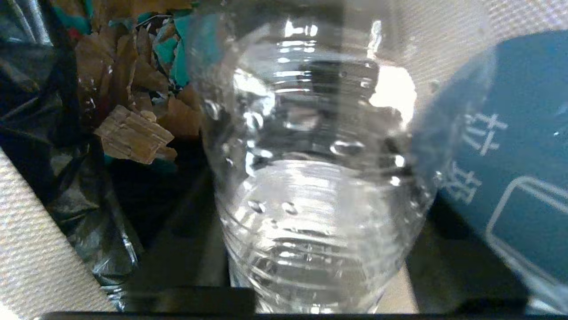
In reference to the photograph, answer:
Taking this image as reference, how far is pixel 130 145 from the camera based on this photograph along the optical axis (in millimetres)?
289

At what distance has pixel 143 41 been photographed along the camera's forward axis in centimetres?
43.2

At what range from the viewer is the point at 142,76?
0.40 m

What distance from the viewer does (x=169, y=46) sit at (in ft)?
1.51

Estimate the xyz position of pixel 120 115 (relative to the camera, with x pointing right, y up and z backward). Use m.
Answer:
(-0.166, 0.049, -0.293)

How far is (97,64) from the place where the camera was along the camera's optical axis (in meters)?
0.32

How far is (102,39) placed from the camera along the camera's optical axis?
32.8 cm

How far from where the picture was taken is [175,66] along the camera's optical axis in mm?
465

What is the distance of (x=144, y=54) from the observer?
0.43 metres

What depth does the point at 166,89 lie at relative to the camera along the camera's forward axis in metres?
0.43
